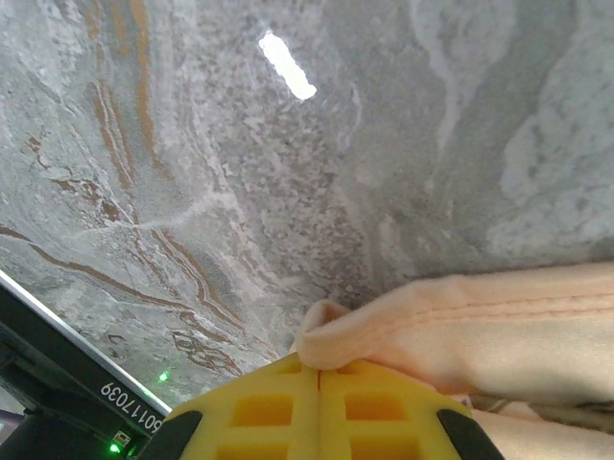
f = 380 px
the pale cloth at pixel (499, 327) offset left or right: 3 cm to the right
